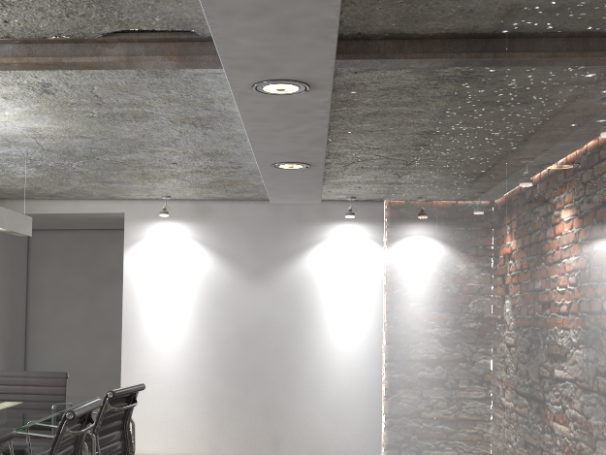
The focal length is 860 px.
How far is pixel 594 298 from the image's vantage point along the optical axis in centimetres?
187

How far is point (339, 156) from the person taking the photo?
5.22m

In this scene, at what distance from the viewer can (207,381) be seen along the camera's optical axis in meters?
7.07

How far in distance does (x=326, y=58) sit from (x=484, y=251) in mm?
875

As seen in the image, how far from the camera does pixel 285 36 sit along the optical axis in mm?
2553

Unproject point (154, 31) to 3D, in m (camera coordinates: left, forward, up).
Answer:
(0.52, 3.02, 0.68)

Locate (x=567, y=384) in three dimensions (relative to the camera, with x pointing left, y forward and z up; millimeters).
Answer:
(-615, 2042, -367)

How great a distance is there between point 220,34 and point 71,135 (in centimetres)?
231

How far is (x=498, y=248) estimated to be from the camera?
2.82 m

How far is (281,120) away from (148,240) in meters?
3.78

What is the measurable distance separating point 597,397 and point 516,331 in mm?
722

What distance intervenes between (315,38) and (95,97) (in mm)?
1561

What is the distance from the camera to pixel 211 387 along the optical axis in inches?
278

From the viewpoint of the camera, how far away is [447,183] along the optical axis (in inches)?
153

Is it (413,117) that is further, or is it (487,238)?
(413,117)

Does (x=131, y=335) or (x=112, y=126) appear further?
(x=131, y=335)

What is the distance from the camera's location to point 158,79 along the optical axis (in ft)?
11.5

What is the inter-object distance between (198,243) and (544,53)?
5116mm

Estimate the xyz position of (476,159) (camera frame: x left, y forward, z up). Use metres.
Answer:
(-0.63, 3.23, 0.25)

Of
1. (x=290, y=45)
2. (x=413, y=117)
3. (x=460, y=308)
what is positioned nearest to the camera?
(x=290, y=45)

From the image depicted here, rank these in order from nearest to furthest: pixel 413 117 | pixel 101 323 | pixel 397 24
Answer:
pixel 397 24
pixel 413 117
pixel 101 323

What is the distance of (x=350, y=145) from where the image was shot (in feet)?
16.0

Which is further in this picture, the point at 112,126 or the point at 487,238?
the point at 112,126
